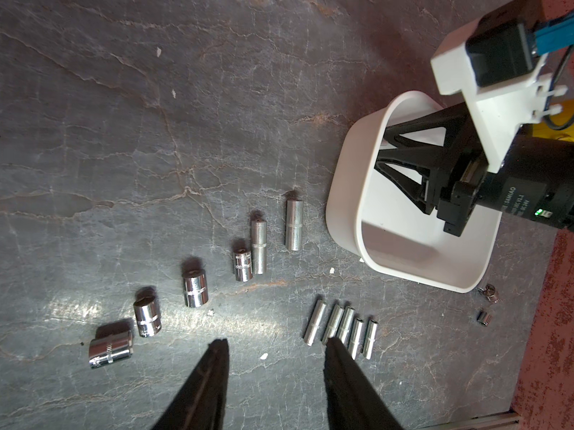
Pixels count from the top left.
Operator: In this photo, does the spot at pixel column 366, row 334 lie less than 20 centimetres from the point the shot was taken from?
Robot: No.
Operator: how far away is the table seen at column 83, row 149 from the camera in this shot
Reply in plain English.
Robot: It's 16.6 centimetres away.
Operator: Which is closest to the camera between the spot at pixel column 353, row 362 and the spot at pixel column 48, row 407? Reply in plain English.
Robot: That's the spot at pixel column 353, row 362.
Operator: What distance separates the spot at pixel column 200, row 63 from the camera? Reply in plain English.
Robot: Roughly 19.6 centimetres from the viewpoint.
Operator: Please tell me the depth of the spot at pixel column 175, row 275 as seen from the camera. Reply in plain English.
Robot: Roughly 20.6 centimetres.
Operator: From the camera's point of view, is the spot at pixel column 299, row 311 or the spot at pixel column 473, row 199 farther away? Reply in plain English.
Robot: The spot at pixel column 299, row 311 is further away.
